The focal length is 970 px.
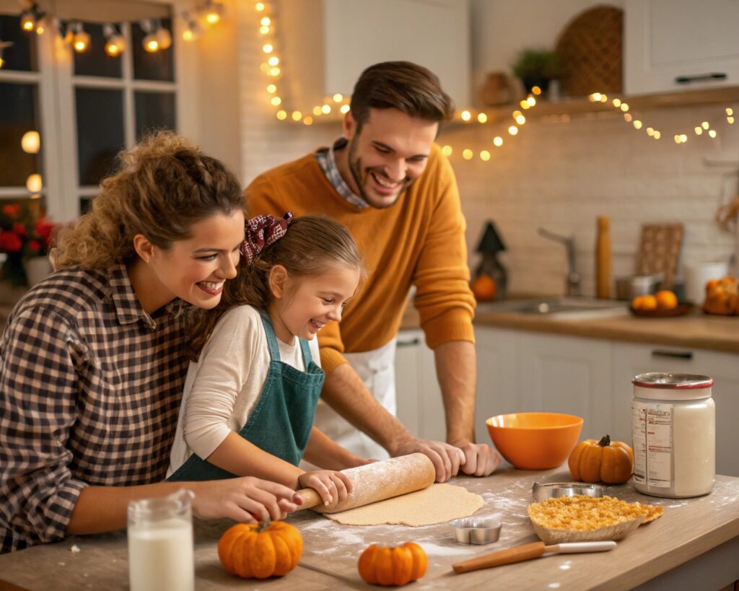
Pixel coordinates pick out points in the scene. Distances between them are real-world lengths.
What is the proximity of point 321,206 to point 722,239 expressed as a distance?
7.23ft

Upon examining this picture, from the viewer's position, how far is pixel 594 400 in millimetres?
3578

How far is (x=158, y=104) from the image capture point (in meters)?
4.36

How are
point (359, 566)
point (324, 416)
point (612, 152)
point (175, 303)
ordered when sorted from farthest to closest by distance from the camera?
point (612, 152) > point (324, 416) > point (175, 303) > point (359, 566)

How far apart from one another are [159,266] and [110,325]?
0.13m

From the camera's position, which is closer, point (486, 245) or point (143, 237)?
point (143, 237)

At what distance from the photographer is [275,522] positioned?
140 centimetres

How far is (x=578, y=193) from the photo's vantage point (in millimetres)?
4359

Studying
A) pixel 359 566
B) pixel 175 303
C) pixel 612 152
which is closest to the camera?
pixel 359 566

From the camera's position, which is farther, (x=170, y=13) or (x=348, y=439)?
(x=170, y=13)

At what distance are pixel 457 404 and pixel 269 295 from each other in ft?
2.14

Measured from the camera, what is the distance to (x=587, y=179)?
4.32 meters

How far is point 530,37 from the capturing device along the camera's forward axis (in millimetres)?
4418

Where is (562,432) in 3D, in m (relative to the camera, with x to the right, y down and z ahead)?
(0.37, 0.26, 1.86)

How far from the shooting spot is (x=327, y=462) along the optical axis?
6.26ft

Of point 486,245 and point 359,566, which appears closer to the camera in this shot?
point 359,566

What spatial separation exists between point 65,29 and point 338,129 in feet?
4.23

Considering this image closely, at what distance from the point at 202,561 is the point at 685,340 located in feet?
7.50

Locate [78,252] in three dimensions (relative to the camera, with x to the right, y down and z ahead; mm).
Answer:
(-477, -70, 1591)

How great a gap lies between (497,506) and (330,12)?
2834mm

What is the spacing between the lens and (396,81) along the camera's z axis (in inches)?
82.8

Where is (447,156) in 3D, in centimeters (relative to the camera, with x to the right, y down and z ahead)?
(39, -69, 479)

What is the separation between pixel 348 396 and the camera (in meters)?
2.04
